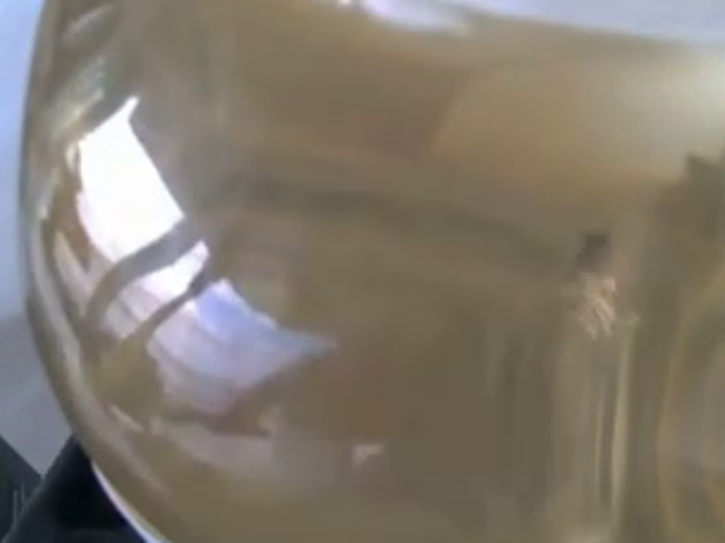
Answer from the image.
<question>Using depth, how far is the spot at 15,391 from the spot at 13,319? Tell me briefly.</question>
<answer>Approximately 21 mm.</answer>
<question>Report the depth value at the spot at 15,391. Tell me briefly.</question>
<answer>Its depth is about 202 mm.</answer>
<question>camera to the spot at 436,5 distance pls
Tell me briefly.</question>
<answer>Estimated at 210 mm.</answer>
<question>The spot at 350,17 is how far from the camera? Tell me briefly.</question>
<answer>Estimated at 208 mm.</answer>
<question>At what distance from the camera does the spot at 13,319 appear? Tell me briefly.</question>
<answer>211 mm or so.</answer>
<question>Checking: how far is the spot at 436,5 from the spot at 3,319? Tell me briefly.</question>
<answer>Roughly 144 mm.</answer>
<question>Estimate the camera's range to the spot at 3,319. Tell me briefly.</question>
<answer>The camera is 211 mm from the spot at 3,319.</answer>
